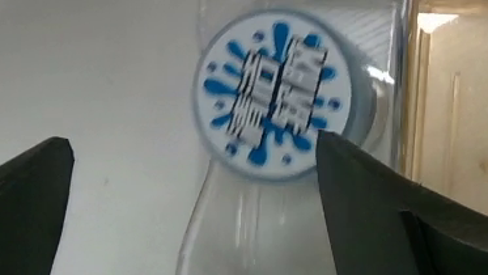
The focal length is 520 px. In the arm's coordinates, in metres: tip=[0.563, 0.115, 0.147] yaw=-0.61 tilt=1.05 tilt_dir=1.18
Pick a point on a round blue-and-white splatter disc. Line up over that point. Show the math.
Round blue-and-white splatter disc: at (271, 79)
Where the gripper would land: (238, 146)
Error right in the picture ≈ 0.013 m
Error up in the picture ≈ 0.023 m
Picture right, in the arm's axes = (cos(yaw), sin(yaw)) = (cos(-0.61), sin(-0.61)) = (0.820, -0.573)
Picture up, in the arm's axes = (-sin(yaw), cos(yaw)) = (0.573, 0.820)
Move = error right × picture right + error up × picture up = 0.013 × (0.820, -0.573) + 0.023 × (0.573, 0.820) = (0.024, 0.011) m
New position = tip + move = (0.563, 0.115) + (0.024, 0.011) = (0.587, 0.126) m
Length of the move = √(0.024² + 0.011²) = 0.026 m
Lined up already (within 0.02 m)? 0.026 ≥ 0.02, so no
